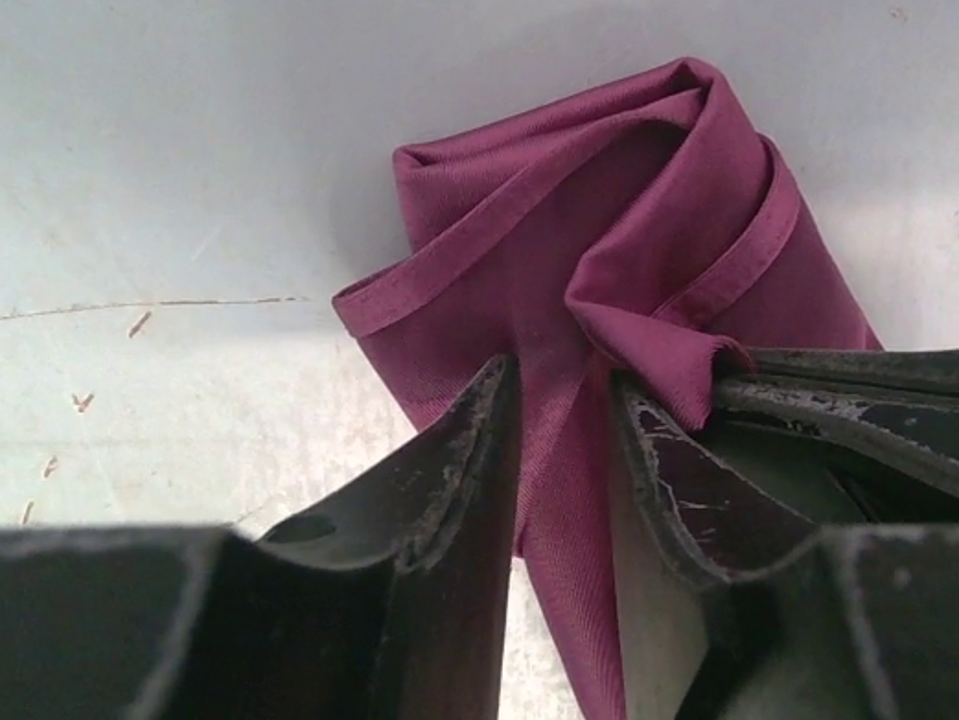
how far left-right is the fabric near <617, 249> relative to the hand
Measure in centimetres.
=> Right by 1.1 cm.
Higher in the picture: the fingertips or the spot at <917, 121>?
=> The spot at <917, 121>.
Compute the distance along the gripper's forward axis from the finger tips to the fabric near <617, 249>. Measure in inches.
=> Around 0.6 in.
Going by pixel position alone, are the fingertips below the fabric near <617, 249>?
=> Yes.
